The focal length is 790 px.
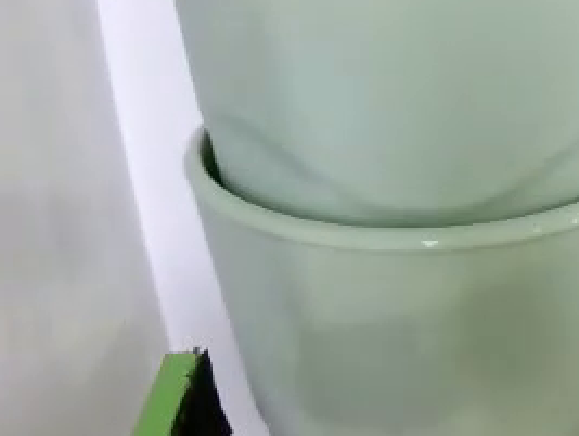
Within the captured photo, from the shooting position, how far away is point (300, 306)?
107 mm

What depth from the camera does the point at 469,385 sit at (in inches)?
4.26

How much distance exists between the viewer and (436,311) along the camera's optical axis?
102 mm

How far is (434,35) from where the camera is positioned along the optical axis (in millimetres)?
86

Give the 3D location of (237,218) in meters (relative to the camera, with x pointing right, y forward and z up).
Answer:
(-0.007, 0.101, 0.000)

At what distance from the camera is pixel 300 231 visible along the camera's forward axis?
10.2 cm

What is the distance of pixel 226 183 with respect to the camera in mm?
107

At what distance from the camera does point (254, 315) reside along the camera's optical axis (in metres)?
0.111

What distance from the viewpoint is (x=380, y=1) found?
84 mm

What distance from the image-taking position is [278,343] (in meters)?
0.112
